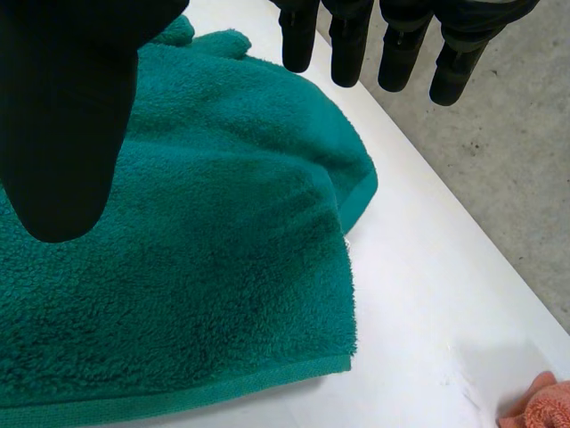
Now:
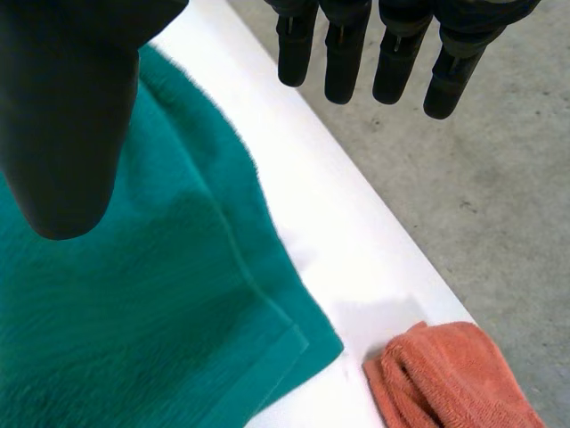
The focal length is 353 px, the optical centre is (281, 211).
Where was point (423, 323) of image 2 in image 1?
[550, 373]
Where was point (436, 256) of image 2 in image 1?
[547, 292]
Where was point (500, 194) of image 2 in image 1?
out of view
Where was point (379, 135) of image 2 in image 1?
[479, 160]
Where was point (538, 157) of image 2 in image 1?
out of view
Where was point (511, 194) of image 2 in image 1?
out of view
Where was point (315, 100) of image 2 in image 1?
[406, 124]
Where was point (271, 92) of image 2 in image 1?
[363, 117]
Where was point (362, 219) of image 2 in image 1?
[467, 251]
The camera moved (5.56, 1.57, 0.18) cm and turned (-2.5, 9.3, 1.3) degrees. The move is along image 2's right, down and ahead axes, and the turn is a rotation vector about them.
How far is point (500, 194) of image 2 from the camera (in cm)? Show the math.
Match in image 1: out of view, so can't triangulate
Depth by eye: about 54.4 cm
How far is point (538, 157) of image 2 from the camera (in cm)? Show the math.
Match in image 1: out of view, so can't triangulate
Depth by eye: about 50.9 cm
